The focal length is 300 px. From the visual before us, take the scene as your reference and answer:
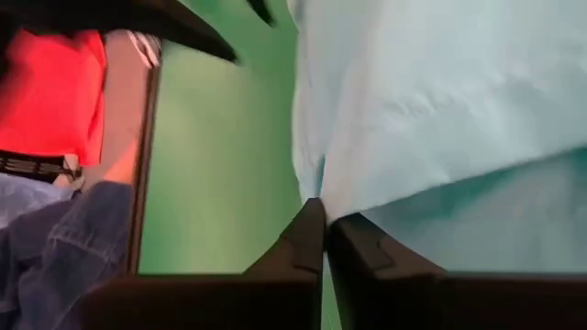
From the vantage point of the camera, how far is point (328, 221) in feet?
0.293

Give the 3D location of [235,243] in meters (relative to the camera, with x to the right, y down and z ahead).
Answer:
(-0.046, 0.061, 0.234)

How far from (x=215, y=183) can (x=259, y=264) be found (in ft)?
0.660

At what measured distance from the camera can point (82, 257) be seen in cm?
39.9

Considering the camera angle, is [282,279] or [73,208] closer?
[282,279]

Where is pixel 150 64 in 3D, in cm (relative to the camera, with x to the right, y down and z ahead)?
(-15.8, -11.2, 32.5)

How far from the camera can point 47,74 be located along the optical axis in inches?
69.13

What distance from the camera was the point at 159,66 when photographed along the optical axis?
320mm

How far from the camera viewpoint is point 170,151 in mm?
288

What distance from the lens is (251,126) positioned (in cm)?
24.6

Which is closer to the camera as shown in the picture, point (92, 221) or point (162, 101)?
point (162, 101)

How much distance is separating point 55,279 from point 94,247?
55mm

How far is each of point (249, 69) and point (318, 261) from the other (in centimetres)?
22.6

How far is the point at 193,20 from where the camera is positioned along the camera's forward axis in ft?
0.478

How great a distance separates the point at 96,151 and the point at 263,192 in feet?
6.541

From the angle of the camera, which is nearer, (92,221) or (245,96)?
(245,96)

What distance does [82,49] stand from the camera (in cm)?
193.2
